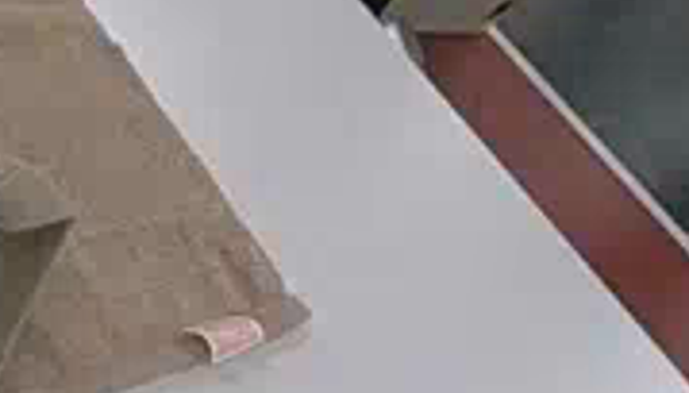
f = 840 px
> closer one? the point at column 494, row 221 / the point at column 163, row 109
The point at column 163, row 109 is closer to the camera.
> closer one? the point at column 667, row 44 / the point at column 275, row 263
The point at column 275, row 263 is closer to the camera.
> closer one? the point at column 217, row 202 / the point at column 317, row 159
The point at column 217, row 202 is closer to the camera.
